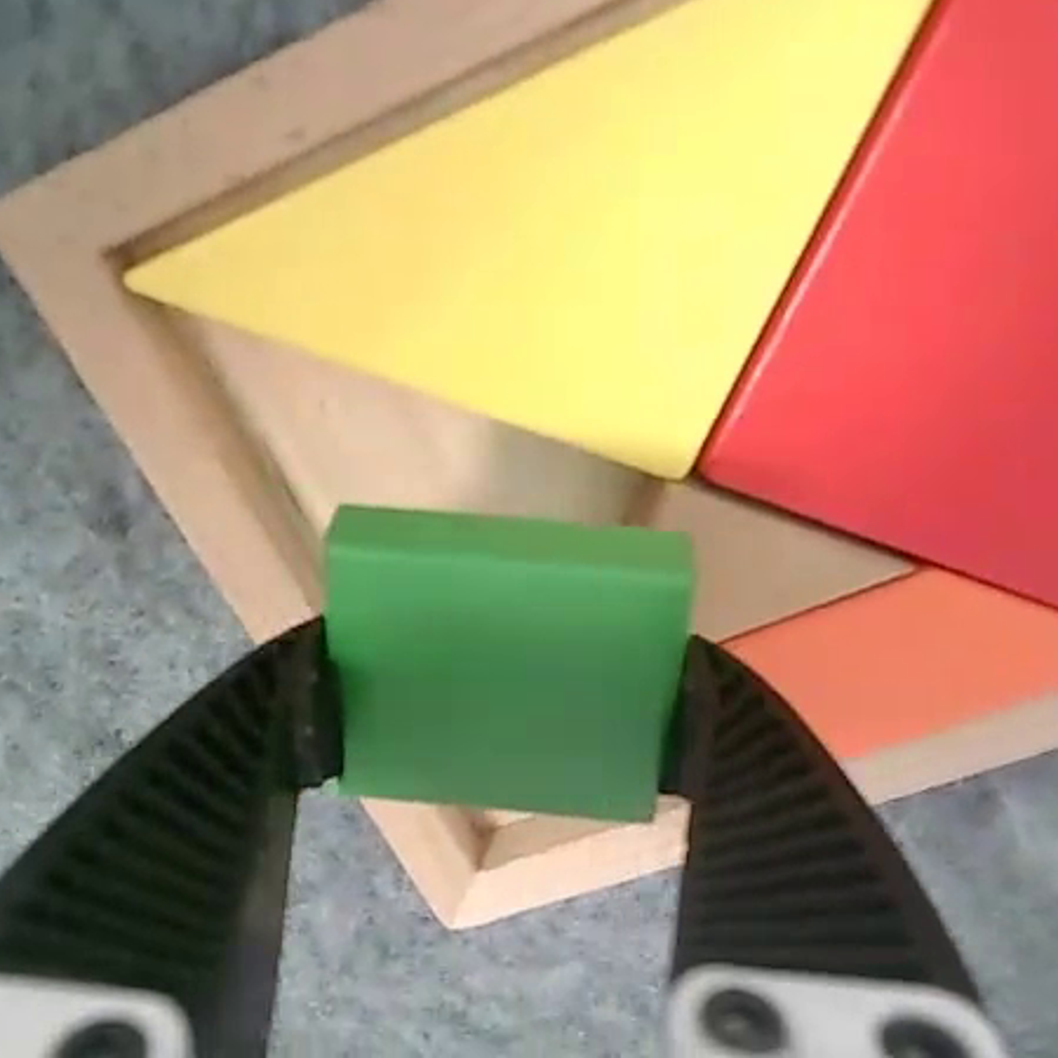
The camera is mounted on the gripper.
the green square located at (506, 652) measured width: 3.8 cm.
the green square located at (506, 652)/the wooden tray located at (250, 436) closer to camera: The green square.
